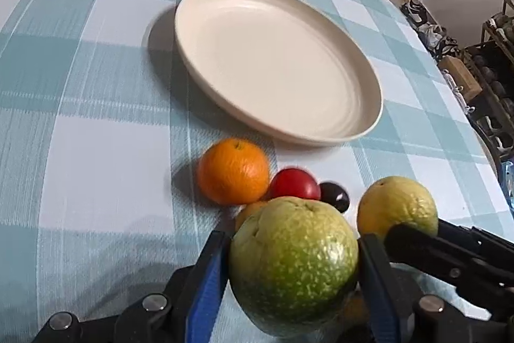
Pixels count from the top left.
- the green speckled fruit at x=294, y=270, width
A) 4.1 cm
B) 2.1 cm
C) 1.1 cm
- A) 4.1 cm
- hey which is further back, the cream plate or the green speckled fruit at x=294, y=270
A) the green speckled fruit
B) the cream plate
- B) the cream plate
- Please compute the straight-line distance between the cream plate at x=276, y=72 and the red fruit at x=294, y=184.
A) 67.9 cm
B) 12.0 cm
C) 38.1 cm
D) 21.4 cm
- B) 12.0 cm
